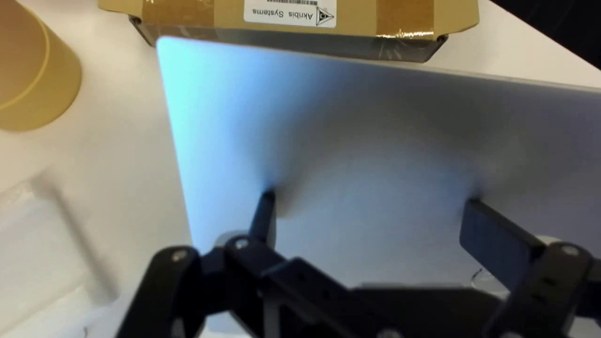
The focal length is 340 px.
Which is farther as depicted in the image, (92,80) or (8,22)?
(92,80)

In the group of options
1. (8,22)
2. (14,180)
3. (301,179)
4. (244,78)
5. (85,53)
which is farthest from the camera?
(85,53)

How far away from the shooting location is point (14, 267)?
0.252 meters

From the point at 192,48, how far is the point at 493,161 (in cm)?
12.3

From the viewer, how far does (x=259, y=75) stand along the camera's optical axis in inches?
4.80

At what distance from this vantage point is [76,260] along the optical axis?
0.261 m

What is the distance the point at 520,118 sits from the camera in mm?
129

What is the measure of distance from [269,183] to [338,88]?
5.1 cm

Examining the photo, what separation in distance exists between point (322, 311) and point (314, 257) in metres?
0.097

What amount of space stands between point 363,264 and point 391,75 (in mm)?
100

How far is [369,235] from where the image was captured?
0.545 feet

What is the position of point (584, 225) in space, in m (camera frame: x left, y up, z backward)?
(-0.131, -0.026, -0.160)

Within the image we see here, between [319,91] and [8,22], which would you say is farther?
[8,22]

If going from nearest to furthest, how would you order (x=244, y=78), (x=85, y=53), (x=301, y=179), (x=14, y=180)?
(x=244, y=78), (x=301, y=179), (x=14, y=180), (x=85, y=53)

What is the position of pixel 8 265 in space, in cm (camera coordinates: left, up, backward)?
(21.5, -7.0, -25.2)

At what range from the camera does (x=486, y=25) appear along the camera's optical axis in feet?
1.142

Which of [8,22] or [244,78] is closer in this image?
[244,78]

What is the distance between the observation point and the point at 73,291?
248 mm

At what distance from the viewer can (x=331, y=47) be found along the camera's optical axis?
0.982 feet

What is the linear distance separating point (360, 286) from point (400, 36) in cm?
20.4

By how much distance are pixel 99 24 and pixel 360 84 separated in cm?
29.8

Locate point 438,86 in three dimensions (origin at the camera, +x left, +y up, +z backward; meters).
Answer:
(-0.048, 0.030, -0.122)

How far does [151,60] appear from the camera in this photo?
0.309m
